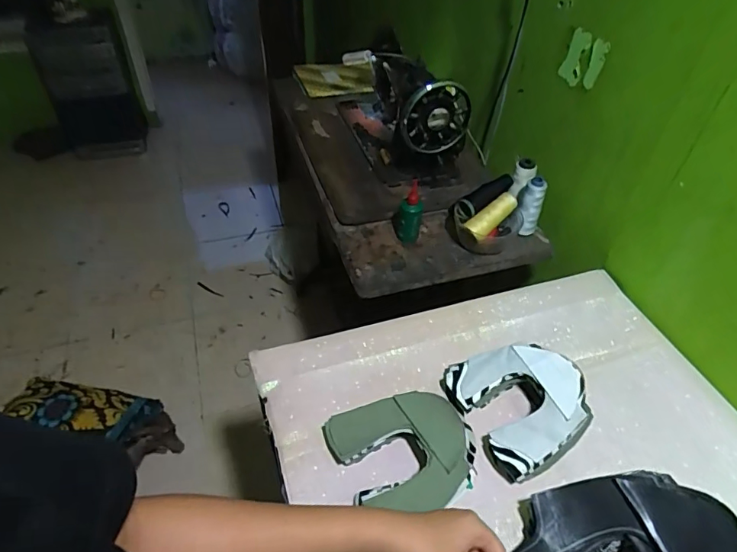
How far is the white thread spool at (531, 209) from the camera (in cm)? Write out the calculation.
Edges: (537, 176), (523, 236)
Actual size ≈ 11.5 cm
Size in the image = √((537 − 523)² + (236 − 176)²) = 62 px
Focal length ≈ 480 px
Distance from the camera = focal length × actual size ÷ size in the image = 480 × 11.5 ÷ 62 = 89.0 cm
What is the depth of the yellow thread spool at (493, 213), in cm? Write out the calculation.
Edges: (471, 234), (516, 198)
Actual size ≈ 10.5 cm
Size in the image = √((516 − 471)² + (234 − 198)²) = 58 px
Distance from the camera = focal length × actual size ÷ size in the image = 480 × 10.5 ÷ 58 = 86.9 cm
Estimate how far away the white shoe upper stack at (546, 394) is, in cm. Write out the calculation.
Edges: (469, 358), (544, 470)
Actual size ≈ 17.7 cm
Size in the image = √((544 − 469)² + (470 − 358)²) = 135 px
Distance from the camera = focal length × actual size ÷ size in the image = 480 × 17.7 ÷ 135 = 62.9 cm
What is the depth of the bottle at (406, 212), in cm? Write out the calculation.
Edges: (414, 180), (404, 244)
Actual size ≈ 12.0 cm
Size in the image = √((414 − 404)² + (244 − 180)²) = 65 px
Distance from the camera = focal length × actual size ÷ size in the image = 480 × 12.0 ÷ 65 = 88.6 cm
